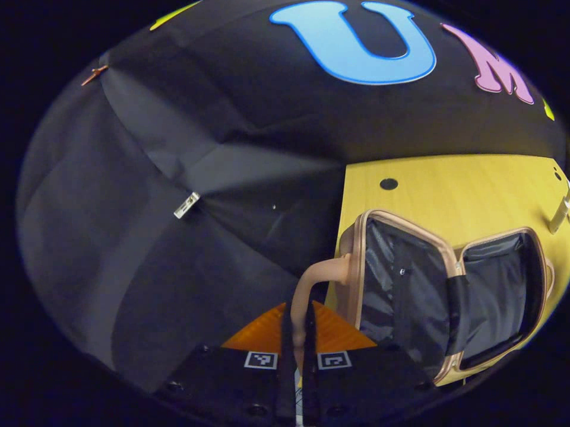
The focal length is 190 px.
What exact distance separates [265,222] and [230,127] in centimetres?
36.3

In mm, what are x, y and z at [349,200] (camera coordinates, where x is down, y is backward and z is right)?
(-43, -510, 180)

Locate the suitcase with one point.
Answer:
(442,297)

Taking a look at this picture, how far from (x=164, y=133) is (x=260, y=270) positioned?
55.8 centimetres

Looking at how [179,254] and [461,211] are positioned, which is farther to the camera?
[179,254]

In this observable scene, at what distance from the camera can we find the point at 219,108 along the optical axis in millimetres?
389

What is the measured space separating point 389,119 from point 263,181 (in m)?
0.418

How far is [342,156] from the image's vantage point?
0.562 meters

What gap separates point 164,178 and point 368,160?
24.03 inches

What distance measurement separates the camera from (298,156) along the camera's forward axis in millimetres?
563

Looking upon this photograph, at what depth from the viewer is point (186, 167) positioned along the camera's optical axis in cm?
45.1

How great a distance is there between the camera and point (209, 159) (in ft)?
1.546

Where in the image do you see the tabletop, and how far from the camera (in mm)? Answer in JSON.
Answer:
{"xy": [453, 183], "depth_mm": 354}

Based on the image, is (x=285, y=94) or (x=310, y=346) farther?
(x=285, y=94)

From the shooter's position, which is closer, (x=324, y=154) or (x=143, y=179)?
(x=143, y=179)

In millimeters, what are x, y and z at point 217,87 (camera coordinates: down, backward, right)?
(-333, -330, -164)

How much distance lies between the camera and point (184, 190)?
0.463 meters

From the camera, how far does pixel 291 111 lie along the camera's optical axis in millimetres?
408

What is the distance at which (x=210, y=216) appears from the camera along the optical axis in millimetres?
524
